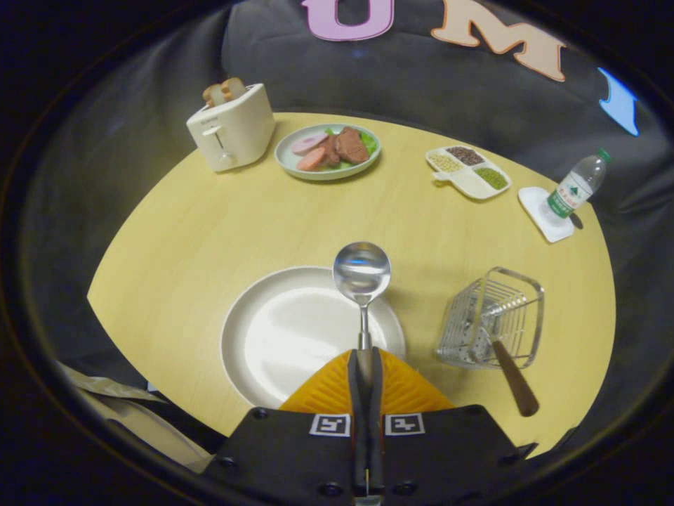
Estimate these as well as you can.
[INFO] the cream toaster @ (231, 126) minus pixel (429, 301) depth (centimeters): 5
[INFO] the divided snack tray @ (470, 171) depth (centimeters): 37
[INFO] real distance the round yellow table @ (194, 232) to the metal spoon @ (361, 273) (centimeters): 35
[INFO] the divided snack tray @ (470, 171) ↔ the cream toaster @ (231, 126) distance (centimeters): 46
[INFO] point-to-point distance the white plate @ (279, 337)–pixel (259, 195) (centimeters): 28
